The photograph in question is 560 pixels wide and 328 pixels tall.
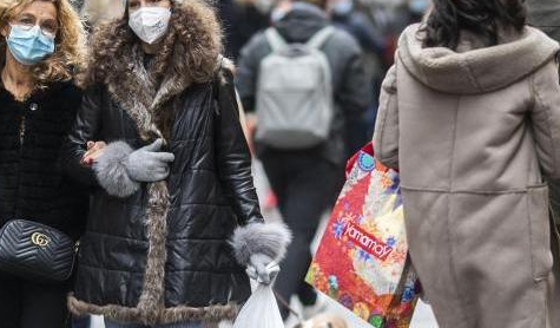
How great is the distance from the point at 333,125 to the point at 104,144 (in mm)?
8025

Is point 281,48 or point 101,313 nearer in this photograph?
point 101,313

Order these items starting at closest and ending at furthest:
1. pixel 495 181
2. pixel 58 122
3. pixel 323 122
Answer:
pixel 495 181 < pixel 58 122 < pixel 323 122

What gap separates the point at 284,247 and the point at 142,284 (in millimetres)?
660

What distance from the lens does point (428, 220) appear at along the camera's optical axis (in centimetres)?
1061

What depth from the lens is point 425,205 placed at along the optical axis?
34.8 ft

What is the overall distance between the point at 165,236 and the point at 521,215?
1.52m

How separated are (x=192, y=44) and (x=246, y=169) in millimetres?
468

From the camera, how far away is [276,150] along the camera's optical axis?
1955cm

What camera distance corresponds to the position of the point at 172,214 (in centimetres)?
1154

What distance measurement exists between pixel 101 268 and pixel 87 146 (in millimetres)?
453

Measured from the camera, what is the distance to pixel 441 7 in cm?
1053

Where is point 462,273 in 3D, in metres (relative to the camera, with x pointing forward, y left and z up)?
(10.56, -0.56, -0.33)

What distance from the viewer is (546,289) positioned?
10.6 m

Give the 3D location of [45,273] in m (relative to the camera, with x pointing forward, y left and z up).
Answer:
(11.80, 0.80, -0.37)

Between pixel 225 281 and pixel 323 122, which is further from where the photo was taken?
pixel 323 122

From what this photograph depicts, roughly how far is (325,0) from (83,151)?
8824 mm

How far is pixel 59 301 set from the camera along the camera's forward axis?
474 inches

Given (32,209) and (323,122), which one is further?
(323,122)

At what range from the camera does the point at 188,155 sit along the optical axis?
11.7m

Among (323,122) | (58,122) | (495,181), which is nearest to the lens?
(495,181)

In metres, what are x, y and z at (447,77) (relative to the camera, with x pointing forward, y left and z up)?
(10.31, -0.50, 0.26)

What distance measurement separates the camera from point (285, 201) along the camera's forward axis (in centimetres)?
1960
